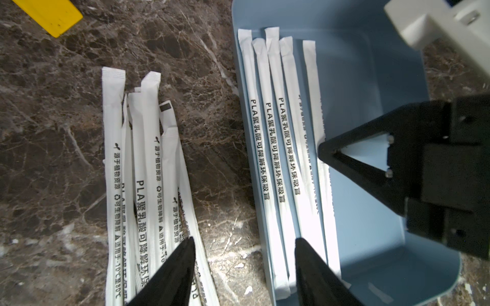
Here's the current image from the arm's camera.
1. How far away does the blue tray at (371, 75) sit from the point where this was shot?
Maybe 20.3 centimetres.
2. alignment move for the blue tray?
15.6 centimetres right and 6.8 centimetres up should do it.
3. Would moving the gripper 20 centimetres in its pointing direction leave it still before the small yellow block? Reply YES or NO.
NO
